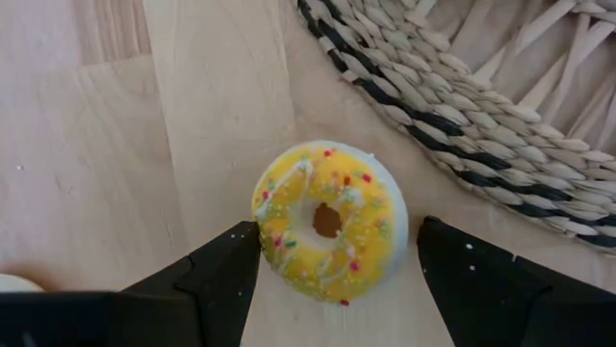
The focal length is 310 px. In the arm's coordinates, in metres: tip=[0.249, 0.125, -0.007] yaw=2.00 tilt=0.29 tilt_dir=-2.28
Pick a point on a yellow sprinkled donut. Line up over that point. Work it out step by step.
Yellow sprinkled donut: at (327, 221)
Spot straight below the gripper: (340, 228)
Offset right in the image ≈ -0.004 m
Offset up in the image ≈ 0.006 m
Image right, in the arm's axes = (cos(yaw), sin(yaw)) = (cos(2.00), sin(2.00)) = (-0.416, 0.909)
Image up, in the arm's axes = (-sin(yaw), cos(yaw)) = (-0.909, -0.416)
Move = offset right * image right + offset up * image up = -0.004 * (-0.416, 0.909) + 0.006 * (-0.909, -0.416) = (-0.004, -0.006) m
New position = tip + move = (0.249, 0.125) + (-0.004, -0.006) = (0.245, 0.119) m
Distance to move = sqrt((-0.004)^2 + (-0.006)^2) = 0.007 m
Already lined up (within 0.02 m)? 0.007 < 0.02, so yes
